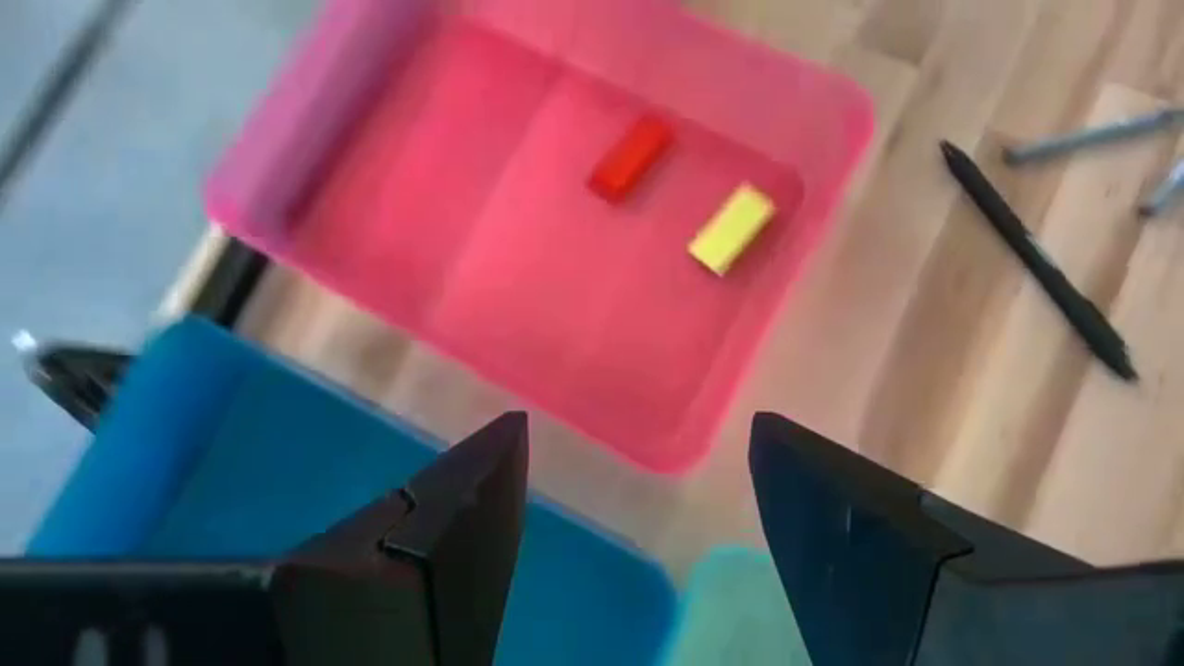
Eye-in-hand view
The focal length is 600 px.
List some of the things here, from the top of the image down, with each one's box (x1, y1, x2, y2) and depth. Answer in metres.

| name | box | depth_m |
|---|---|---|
| pink plastic tray | [207, 0, 873, 472] | 0.338 |
| red block | [588, 117, 673, 204] | 0.320 |
| black pen | [942, 141, 1138, 381] | 0.286 |
| yellow block | [688, 183, 775, 276] | 0.310 |
| blue plastic tray | [28, 320, 675, 666] | 0.317 |

